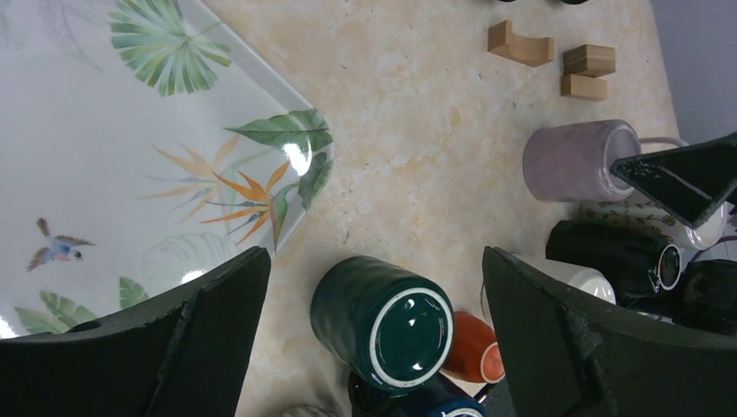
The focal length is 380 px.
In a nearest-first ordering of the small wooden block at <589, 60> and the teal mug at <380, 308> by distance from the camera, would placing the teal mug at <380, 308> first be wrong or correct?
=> correct
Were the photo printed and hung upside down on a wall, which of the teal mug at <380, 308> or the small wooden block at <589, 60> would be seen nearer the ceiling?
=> the teal mug
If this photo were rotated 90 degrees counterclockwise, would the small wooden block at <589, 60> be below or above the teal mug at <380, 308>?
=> above
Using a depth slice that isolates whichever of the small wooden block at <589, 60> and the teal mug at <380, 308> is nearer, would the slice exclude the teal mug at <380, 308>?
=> no
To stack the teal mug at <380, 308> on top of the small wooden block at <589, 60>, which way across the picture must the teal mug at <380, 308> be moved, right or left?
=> right
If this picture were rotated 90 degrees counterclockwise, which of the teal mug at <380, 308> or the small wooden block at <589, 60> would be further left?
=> the small wooden block
